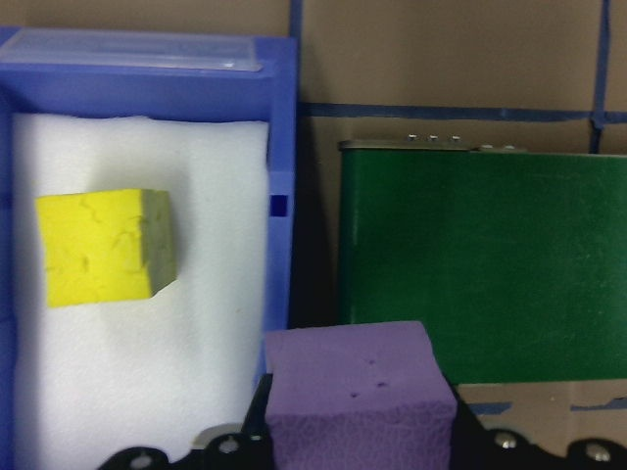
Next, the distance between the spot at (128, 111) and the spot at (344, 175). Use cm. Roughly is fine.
15 centimetres
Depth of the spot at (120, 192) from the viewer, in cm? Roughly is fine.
25 centimetres
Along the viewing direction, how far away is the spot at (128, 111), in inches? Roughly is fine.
12 inches
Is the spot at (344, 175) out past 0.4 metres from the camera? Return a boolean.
False
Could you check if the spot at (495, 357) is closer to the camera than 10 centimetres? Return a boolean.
False
